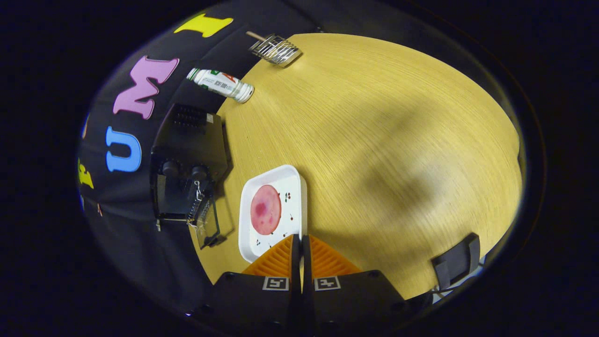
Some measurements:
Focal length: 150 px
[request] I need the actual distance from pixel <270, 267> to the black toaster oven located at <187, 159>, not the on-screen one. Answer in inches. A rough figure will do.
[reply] 11 inches
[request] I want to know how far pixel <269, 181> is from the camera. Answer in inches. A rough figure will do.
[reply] 9 inches
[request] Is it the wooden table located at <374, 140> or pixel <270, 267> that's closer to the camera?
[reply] pixel <270, 267>
